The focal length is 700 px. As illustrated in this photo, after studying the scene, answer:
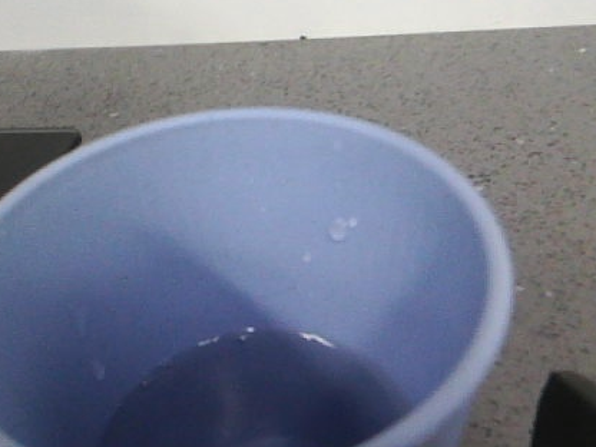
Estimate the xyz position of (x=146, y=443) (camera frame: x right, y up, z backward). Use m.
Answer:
(-0.029, -0.042, -0.133)

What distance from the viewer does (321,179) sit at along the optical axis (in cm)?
12.5

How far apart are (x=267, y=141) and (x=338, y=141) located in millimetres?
14

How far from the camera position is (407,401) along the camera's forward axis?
12.2 cm

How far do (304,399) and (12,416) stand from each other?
55 mm

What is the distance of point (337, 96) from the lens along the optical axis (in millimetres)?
354

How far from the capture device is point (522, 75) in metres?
0.358

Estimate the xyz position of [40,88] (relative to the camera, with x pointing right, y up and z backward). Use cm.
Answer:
(-14.0, 7.4, -38.1)

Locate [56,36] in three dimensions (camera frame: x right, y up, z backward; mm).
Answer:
(-143, 111, -416)

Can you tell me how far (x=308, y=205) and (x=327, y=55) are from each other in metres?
0.276

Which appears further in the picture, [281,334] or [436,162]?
[281,334]

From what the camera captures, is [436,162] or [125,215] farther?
[125,215]

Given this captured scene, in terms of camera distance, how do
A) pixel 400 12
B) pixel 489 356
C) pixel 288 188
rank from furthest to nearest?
pixel 400 12 → pixel 288 188 → pixel 489 356

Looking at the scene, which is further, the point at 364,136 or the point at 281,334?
the point at 281,334

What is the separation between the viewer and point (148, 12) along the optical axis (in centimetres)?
40.6

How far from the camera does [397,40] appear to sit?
397 mm

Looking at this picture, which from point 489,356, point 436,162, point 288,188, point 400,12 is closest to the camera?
point 489,356

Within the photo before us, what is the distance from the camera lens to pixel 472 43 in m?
0.388

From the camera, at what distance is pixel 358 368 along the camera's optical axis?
0.133 m

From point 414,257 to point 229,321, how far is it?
0.161 feet

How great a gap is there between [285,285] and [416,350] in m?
0.032

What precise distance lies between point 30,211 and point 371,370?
68 mm

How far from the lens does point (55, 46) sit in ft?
1.377
